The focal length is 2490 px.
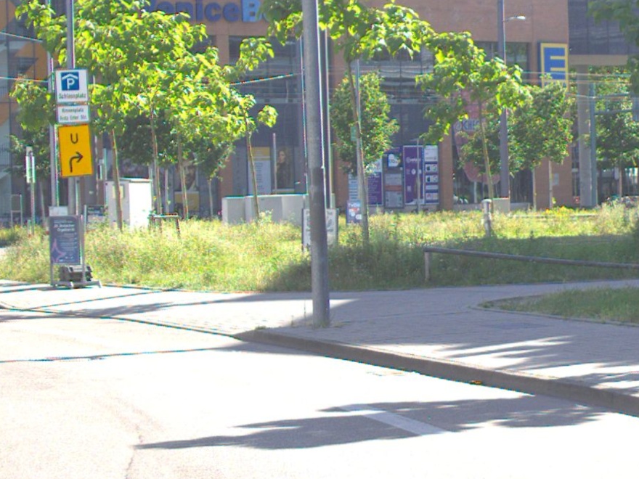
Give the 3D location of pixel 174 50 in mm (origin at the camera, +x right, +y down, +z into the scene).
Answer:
(-3270, -4258, 56577)

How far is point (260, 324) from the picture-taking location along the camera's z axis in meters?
30.3

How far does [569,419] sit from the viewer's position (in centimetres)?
1708

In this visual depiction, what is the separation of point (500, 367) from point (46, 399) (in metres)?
4.10

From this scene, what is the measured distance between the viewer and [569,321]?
26253 mm

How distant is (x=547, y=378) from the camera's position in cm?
2022

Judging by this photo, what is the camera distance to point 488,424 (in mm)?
16839

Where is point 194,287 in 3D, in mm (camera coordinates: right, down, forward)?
(-1999, 758, 40113)

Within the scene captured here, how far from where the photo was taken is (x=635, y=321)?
84.2ft

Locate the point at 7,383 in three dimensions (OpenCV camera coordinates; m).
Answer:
(-2.70, 1.24, 21.71)

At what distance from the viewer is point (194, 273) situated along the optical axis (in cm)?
4312

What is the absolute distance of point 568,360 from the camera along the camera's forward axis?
2152cm

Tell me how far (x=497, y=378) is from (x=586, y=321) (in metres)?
5.30

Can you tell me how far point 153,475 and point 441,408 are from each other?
188 inches

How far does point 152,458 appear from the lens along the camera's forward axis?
1506cm

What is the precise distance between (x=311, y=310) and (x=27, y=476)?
698 inches
